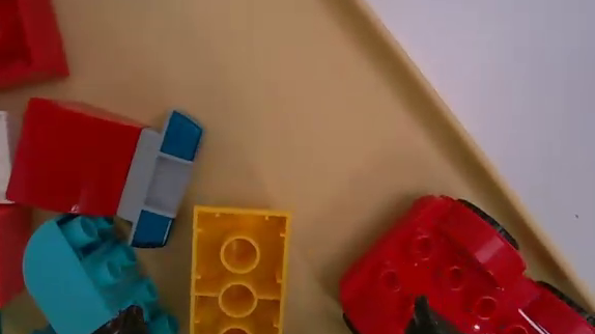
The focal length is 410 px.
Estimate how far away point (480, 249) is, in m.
0.13
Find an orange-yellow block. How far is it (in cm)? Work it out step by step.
Pixel: (238, 244)
Endpoints: (191, 295), (284, 299)
Span in pixels = √((284 - 191)² + (299 - 295)²) = 93 px
True span ≈ 3.1 cm
Depth = focal length × true span / span in pixels = 410 × 3.1 / 93 = 13.7 cm
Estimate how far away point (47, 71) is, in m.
0.13
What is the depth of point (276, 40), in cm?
14.4
